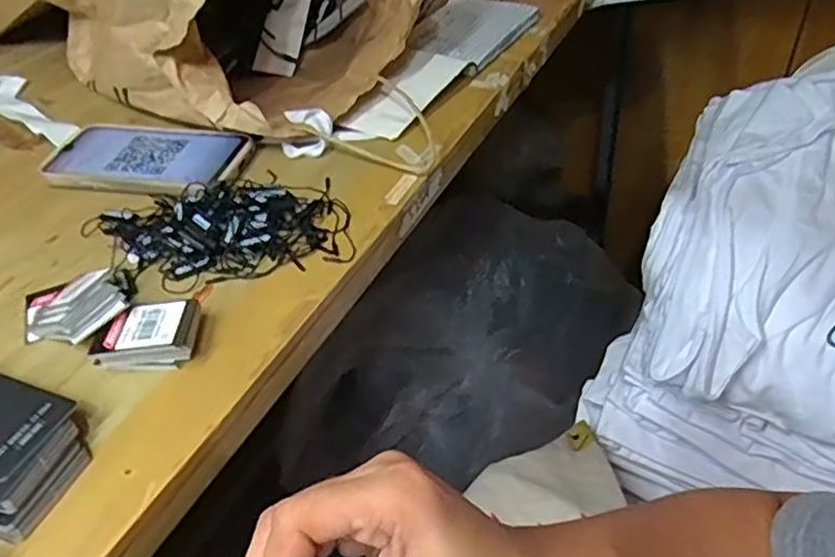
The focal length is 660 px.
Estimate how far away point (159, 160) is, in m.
0.528
